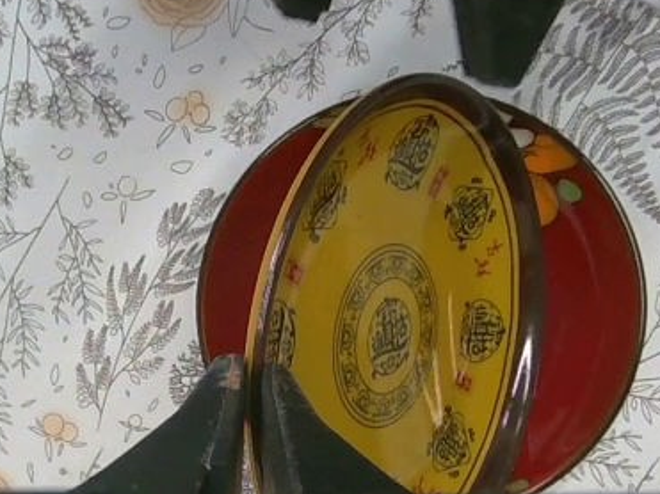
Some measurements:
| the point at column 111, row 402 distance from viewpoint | 0.282 m. |
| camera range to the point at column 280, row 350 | 0.165 m. |
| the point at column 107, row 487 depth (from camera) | 0.077 m. |
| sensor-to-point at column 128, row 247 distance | 0.280 m. |
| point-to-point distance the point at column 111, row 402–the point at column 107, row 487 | 0.218 m. |
